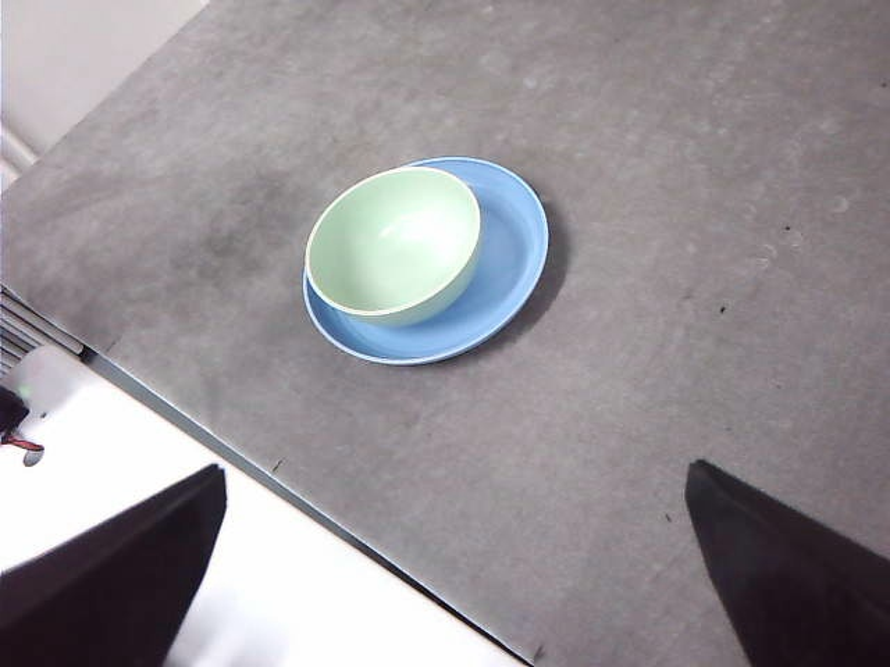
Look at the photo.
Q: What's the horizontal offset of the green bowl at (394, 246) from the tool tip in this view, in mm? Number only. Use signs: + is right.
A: -51
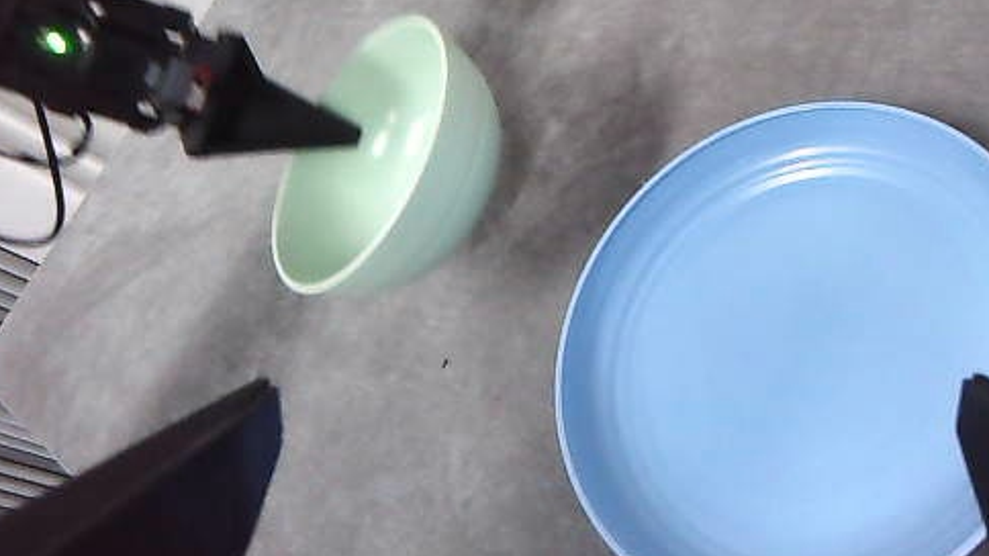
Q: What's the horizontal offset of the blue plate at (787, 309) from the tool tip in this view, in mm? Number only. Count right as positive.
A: 66
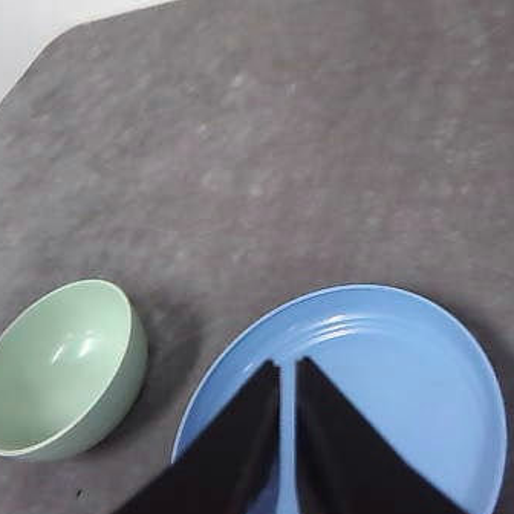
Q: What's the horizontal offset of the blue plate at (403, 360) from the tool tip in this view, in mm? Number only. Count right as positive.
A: 71
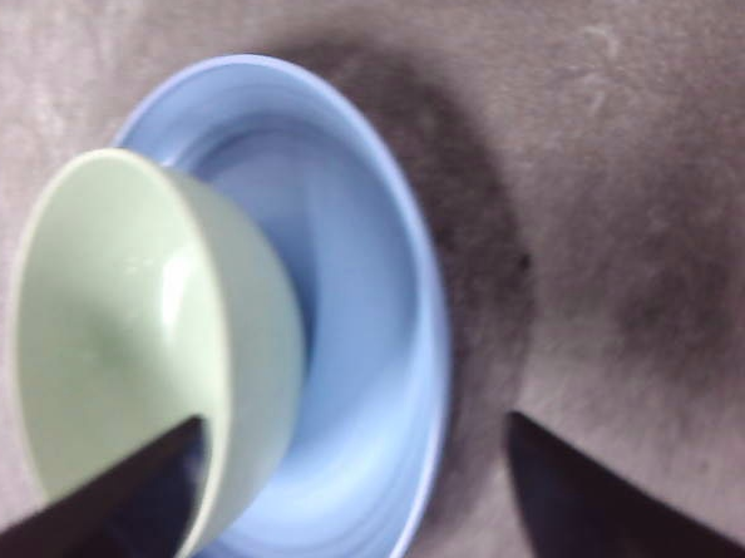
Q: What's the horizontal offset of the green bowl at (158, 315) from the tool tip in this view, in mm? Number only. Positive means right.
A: -85
